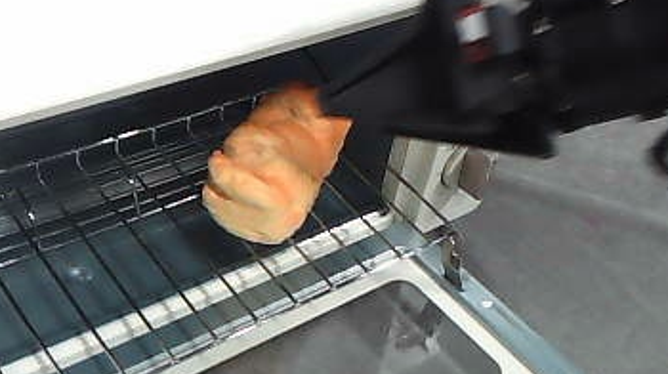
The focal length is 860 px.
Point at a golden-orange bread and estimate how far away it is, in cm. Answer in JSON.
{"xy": [271, 165], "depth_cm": 43.4}
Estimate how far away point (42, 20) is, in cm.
33.8
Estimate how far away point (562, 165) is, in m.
0.659
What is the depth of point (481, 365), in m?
0.510
